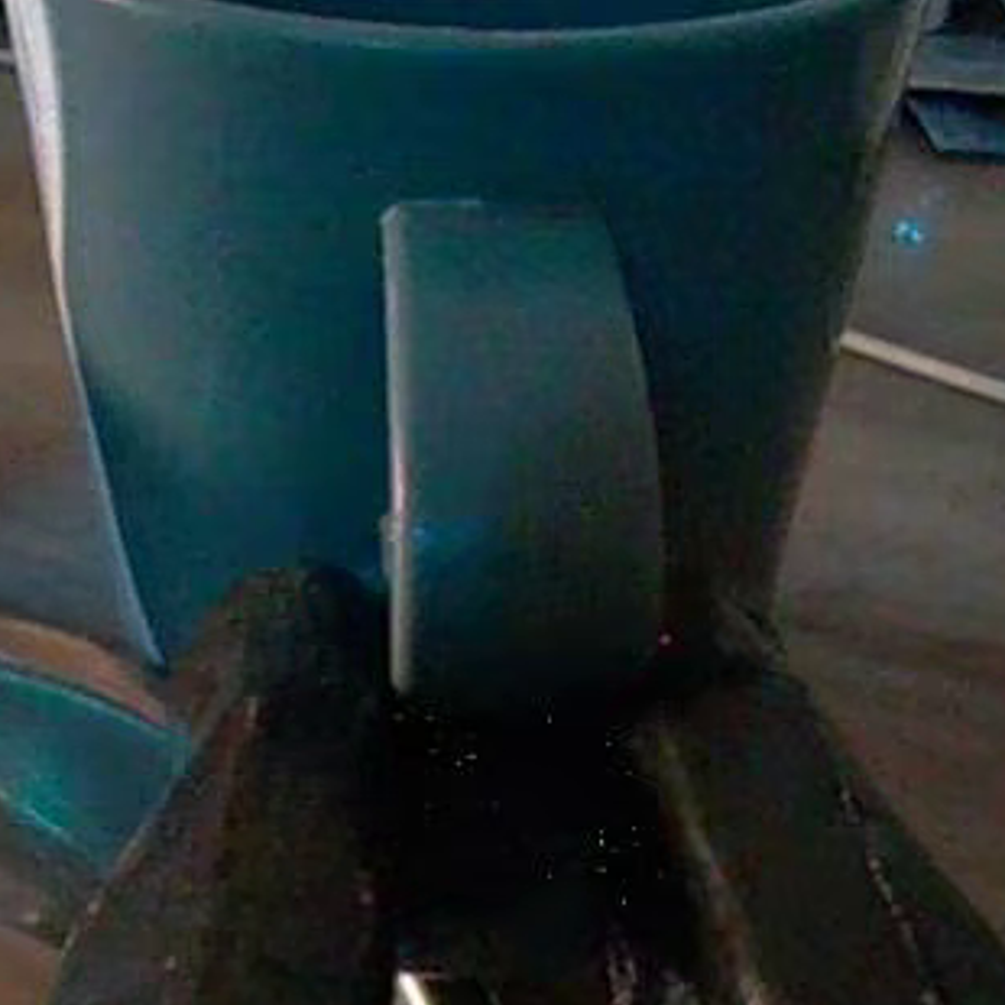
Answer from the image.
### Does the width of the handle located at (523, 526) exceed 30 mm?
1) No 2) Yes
1) No

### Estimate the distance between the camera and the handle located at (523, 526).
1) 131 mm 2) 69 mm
2) 69 mm

